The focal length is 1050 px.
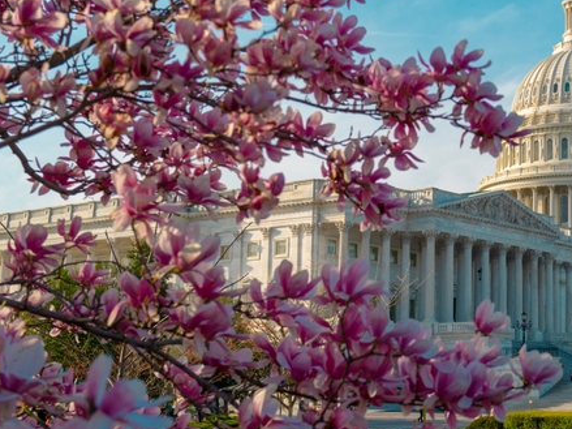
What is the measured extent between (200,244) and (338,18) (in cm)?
140

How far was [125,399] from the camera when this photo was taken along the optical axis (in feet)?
8.08

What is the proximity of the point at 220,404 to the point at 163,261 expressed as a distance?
1004mm

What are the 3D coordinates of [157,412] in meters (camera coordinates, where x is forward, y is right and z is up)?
(3.01, -0.37, -0.57)

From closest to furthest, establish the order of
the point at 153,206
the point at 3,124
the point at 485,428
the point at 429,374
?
the point at 429,374
the point at 153,206
the point at 3,124
the point at 485,428

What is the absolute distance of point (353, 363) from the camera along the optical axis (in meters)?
3.48

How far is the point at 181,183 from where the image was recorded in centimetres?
467

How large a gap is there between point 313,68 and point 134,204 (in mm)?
860

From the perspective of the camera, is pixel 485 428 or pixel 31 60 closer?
pixel 31 60

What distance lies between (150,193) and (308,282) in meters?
0.74

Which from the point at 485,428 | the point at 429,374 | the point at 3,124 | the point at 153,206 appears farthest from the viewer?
the point at 485,428

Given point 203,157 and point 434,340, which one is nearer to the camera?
point 434,340

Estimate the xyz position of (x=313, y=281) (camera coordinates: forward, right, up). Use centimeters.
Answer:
(369, 10, -23)

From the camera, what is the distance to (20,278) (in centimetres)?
482

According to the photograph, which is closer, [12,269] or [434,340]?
[434,340]

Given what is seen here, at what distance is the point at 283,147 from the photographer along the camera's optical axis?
4547mm

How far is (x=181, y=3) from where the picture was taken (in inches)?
166

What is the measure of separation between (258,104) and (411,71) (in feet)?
2.63

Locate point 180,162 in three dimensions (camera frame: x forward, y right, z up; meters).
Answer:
(5.03, -0.50, 0.25)

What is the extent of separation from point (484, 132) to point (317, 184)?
2889 inches

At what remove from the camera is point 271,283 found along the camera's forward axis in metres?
3.81

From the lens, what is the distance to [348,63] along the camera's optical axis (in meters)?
4.43

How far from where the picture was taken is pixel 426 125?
4.50 meters
